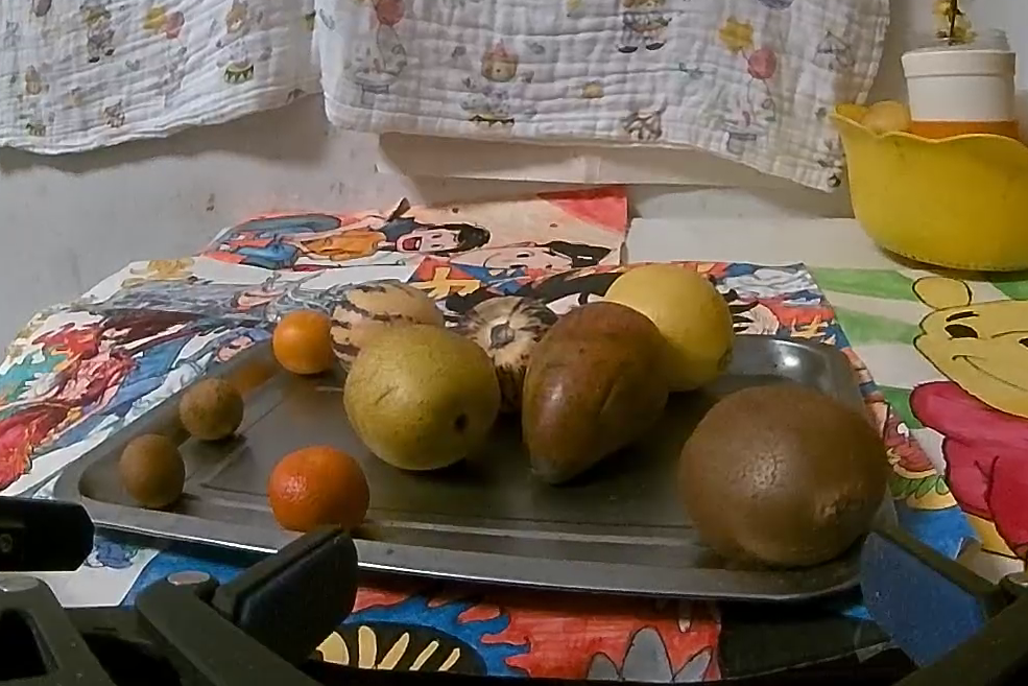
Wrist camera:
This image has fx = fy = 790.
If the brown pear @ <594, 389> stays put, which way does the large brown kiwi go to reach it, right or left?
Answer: left
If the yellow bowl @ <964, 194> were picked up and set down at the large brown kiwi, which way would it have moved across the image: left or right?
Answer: left
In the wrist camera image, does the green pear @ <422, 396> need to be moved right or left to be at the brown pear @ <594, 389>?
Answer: right
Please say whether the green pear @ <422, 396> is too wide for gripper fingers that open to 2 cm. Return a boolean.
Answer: True
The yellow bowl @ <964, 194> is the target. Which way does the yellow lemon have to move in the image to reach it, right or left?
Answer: right
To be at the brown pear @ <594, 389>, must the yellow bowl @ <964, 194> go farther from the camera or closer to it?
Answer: closer
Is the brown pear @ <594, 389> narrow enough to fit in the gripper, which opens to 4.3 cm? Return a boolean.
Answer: False
